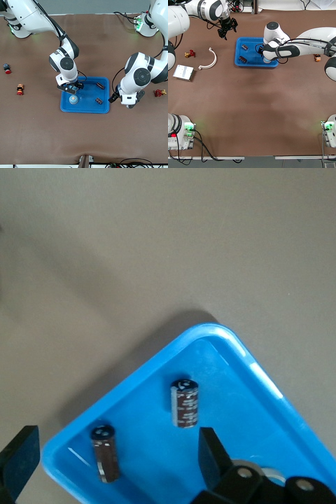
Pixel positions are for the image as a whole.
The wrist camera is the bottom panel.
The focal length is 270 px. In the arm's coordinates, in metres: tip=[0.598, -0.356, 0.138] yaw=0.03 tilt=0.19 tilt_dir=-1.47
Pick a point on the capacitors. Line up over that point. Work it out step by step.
Capacitors: at (186, 403)
Spot straight below the gripper: (124, 359)
Gap right in the picture ≈ 0.065 m
Gap up in the picture ≈ -0.040 m
Picture right, in the arm's axes = (cos(yaw), sin(yaw)) = (cos(0.03), sin(0.03)) = (1.000, 0.030)
Picture up, in the arm's axes = (-sin(yaw), cos(yaw)) = (-0.030, 1.000)
Move = gap right * picture right + gap up * picture up = 0.065 * (1.000, 0.030) + (-0.040) * (-0.030, 1.000) = (0.066, -0.038) m
Target = tip + move = (0.598, -0.356) + (0.066, -0.038) = (0.664, -0.394) m
Distance to move = sqrt(0.066^2 + (-0.038)^2) = 0.076 m
Lined up already (within 0.02 m)? 0.076 >= 0.02, so no
